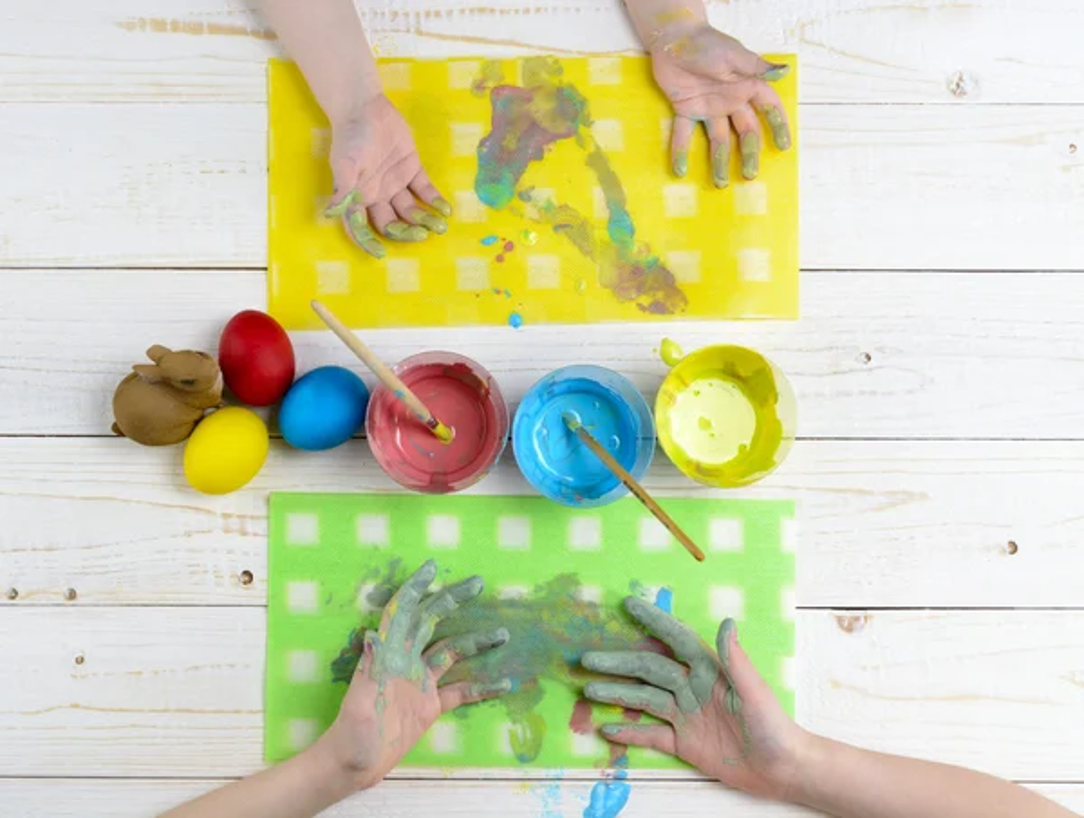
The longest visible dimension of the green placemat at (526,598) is 317mm.
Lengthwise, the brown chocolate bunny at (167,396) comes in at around 72mm.
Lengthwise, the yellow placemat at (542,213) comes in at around 321mm.
